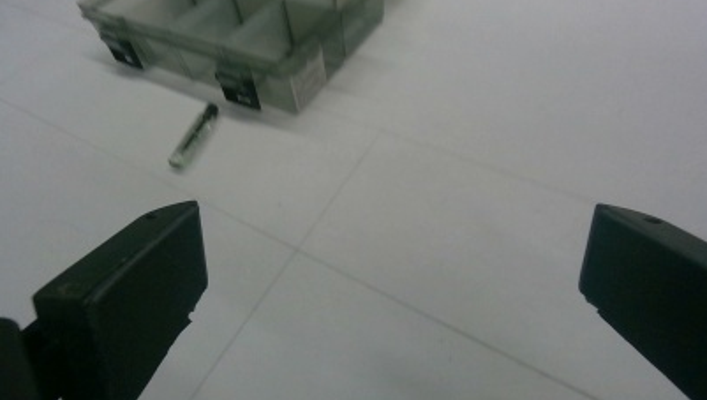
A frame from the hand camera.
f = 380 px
<question>The spot at pixel column 275, row 62 is how far from the camera in centimeters?</question>
<answer>21.7</answer>
<question>Seen from the camera, which is farther off, the spot at pixel column 424, row 27 or the spot at pixel column 341, row 140?</question>
<answer>spot at pixel column 424, row 27</answer>
<question>Depth difference? the spot at pixel column 614, row 2 vs. the spot at pixel column 104, row 189. I need it in centimeters.</question>
<answer>6.3</answer>
<question>How much further away from here is the spot at pixel column 549, row 55 than the spot at pixel column 37, row 210 in centimeters?</question>
<answer>3.9</answer>
